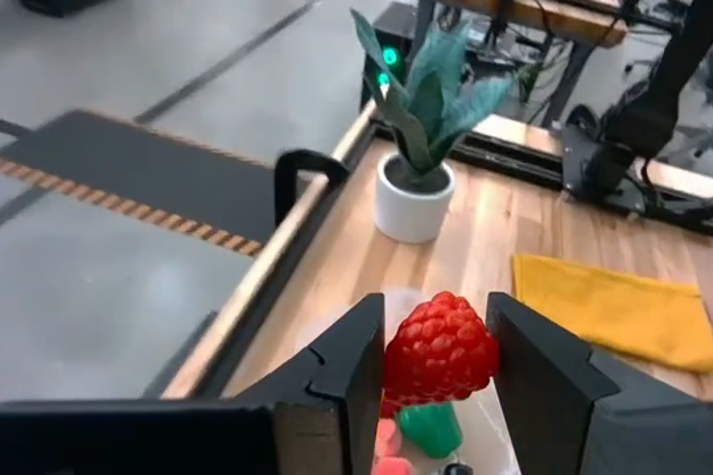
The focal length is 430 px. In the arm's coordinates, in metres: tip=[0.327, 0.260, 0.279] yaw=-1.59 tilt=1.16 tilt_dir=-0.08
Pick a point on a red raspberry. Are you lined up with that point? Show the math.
Red raspberry: pixel (439, 346)
Spot straight below the gripper: (443, 316)
Error right in the image ≈ -0.004 m
Error up in the image ≈ -0.015 m
Image right, in the arm's axes = (cos(yaw), sin(yaw)) = (cos(-1.59), sin(-1.59)) = (-0.019, -1.000)
Image up, in the arm's axes = (-sin(yaw), cos(yaw)) = (1.000, -0.019)
Move = error right × image right + error up × image up = -0.004 × (-0.019, -1.000) + (-0.015) × (1.000, -0.019) = (-0.015, 0.004) m
Target = tip + move = (0.327, 0.260) + (-0.015, 0.004) = (0.312, 0.264) m
Length of the move = √((-0.015)² + 0.004²) = 0.016 m
Lined up (within 0.02 m)? 0.016 < 0.02, so yes
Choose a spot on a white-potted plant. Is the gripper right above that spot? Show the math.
White-potted plant: pixel (415, 198)
Spot straight below the gripper: (443, 316)
Error right in the image ≈ 0.031 m (measured parallel to the ground, though from here the point appears left of the landing spot)
Error up in the image ≈ 0.328 m
Image right, in the arm's axes = (cos(yaw), sin(yaw)) = (cos(-1.59), sin(-1.59)) = (-0.019, -1.000)
Image up, in the arm's axes = (-sin(yaw), cos(yaw)) = (1.000, -0.019)
Move = error right × image right + error up × image up = 0.031 × (-0.019, -1.000) + 0.328 × (1.000, -0.019) = (0.327, -0.037) m
Target = tip + move = (0.327, 0.260) + (0.327, -0.037) = (0.654, 0.223) m
Length of the move = √(0.327² + (-0.037)²) = 0.329 m
Lined up (within 0.02 m)? 0.329 ≥ 0.02, so no
